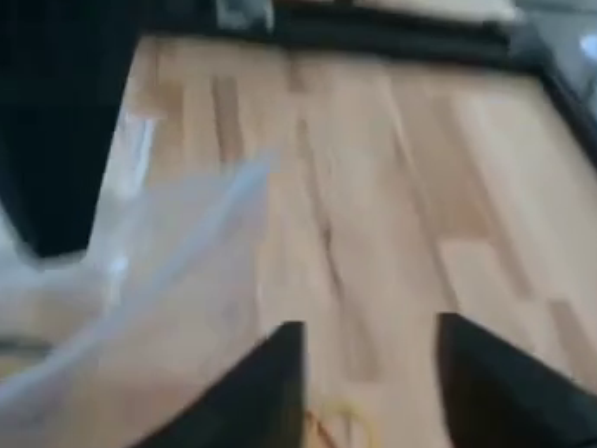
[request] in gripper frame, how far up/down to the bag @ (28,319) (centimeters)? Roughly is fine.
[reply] down: 8
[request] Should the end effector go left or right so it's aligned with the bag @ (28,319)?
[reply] left
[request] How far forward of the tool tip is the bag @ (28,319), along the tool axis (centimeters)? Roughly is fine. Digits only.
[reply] 17
